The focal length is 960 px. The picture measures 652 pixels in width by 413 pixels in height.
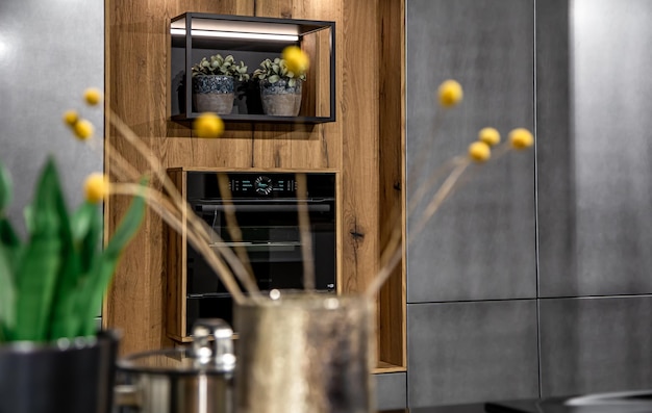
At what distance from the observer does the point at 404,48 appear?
146 inches

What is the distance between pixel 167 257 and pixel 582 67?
73.4 inches

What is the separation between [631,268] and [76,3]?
8.18ft

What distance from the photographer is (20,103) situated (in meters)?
3.12

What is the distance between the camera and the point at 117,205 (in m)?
3.51

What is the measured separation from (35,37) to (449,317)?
1.84 metres

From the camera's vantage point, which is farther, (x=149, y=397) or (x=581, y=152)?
(x=581, y=152)

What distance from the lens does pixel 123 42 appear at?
3.53 meters

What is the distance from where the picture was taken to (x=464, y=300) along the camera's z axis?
379cm

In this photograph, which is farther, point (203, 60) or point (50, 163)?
point (203, 60)

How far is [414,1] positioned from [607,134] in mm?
1032

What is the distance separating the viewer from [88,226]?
1032 millimetres

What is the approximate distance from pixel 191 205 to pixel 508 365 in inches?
56.6

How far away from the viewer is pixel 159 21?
3.59m

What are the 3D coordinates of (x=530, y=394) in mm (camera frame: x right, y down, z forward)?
(826, 761, 3889)

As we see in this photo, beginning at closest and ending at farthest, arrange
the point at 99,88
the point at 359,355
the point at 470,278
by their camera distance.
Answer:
the point at 359,355 < the point at 99,88 < the point at 470,278

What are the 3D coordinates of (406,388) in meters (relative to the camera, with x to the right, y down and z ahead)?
(0.31, 0.70, 3.70)

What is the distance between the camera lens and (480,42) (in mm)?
3818

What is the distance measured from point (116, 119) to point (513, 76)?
158 centimetres

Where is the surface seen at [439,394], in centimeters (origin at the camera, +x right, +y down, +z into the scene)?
(44, 73, 375)

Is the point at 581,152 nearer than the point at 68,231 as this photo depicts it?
No

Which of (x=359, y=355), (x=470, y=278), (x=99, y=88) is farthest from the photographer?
(x=470, y=278)

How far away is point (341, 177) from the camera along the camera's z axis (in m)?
3.80
